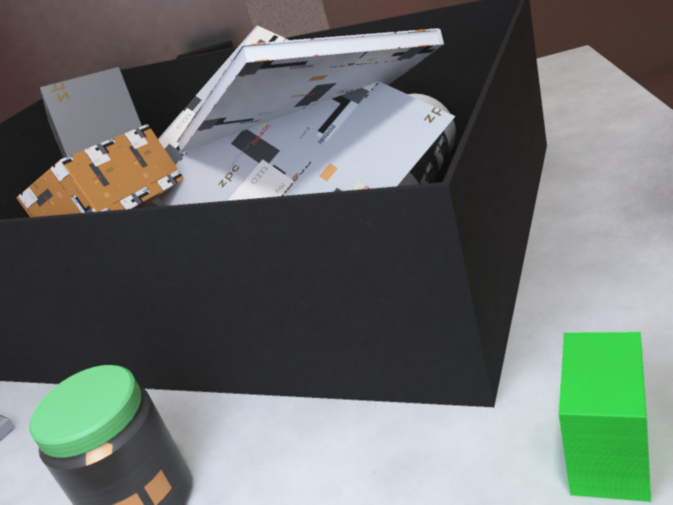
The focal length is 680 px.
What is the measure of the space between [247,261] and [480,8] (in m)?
0.41

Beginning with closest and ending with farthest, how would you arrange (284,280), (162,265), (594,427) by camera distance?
(594,427)
(284,280)
(162,265)

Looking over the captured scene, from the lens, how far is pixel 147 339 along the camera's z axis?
21.32 inches

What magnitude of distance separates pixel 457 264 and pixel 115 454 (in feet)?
0.76

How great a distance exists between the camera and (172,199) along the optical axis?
67.6cm

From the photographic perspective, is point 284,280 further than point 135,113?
No

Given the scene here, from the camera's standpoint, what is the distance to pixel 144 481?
1.393ft

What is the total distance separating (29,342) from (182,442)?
0.615 ft

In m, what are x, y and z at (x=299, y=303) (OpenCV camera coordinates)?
(-0.025, 0.034, 0.464)

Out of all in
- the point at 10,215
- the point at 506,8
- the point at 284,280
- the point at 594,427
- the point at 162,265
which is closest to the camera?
the point at 594,427

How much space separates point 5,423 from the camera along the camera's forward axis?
0.57 metres

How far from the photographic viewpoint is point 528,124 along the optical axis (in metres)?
0.65

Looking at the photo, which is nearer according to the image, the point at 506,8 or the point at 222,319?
the point at 222,319

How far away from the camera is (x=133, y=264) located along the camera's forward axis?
0.50 metres

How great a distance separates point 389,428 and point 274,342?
10.2cm

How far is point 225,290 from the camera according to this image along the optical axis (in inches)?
18.93

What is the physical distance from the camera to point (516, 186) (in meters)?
0.57

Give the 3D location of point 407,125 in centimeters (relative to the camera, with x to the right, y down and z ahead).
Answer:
(6.0, -10.6, 57.5)

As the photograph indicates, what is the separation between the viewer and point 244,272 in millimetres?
464

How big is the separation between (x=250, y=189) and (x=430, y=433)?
0.29 meters

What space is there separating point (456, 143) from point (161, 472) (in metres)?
0.51

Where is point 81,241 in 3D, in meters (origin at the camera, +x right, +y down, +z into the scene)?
(-0.187, -0.008, 0.501)

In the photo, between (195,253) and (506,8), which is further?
(506,8)
